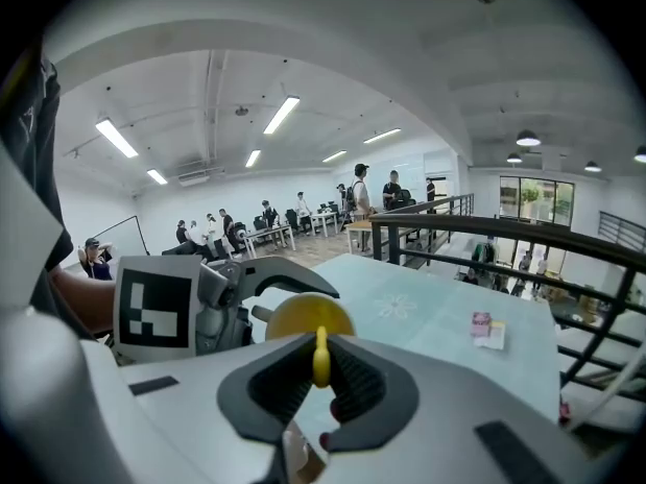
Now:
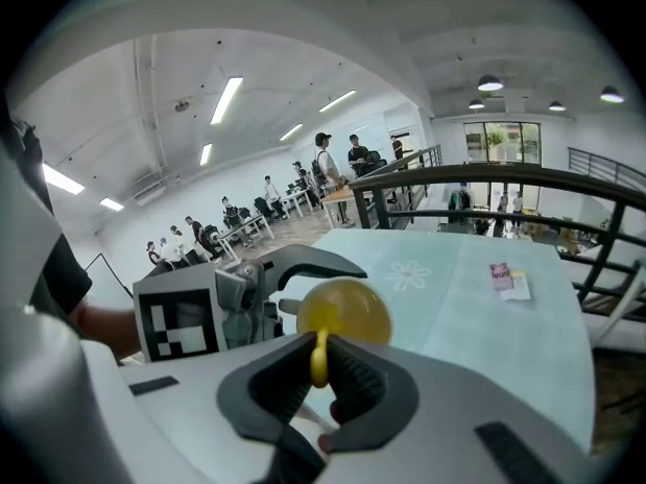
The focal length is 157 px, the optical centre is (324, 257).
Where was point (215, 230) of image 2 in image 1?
[243, 228]
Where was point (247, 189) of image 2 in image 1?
[283, 199]
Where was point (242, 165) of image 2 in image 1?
[283, 176]
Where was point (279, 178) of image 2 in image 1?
[312, 197]
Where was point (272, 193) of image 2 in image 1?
[303, 208]
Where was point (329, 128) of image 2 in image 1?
[370, 160]
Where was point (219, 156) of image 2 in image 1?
[264, 163]
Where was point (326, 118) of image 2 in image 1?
[369, 150]
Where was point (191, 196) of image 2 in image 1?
[231, 191]
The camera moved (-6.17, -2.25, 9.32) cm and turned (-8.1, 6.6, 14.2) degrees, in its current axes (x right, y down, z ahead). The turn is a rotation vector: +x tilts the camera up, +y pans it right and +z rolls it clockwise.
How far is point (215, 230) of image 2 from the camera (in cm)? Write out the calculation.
In image 1: (243, 228)
Lens distortion: too large to triangulate
Depth ≈ 440.1 cm
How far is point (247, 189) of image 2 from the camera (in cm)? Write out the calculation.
In image 1: (283, 199)
Lens distortion: too large to triangulate
Depth ≈ 481.6 cm
